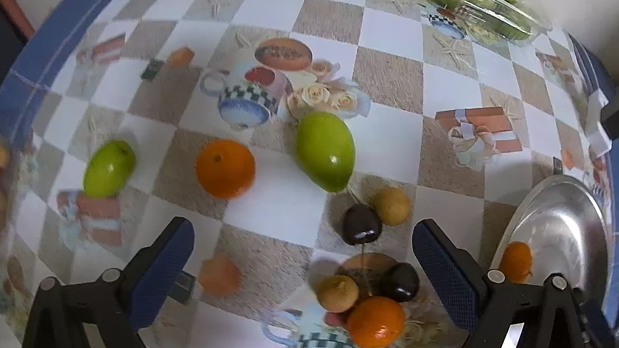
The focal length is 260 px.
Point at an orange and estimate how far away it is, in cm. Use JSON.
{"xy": [226, 166], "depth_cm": 15.7}
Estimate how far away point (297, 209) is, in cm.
17.7
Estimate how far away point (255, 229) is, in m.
0.171
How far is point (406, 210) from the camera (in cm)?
15.8
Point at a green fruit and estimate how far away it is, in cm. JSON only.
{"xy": [326, 152], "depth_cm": 16.0}
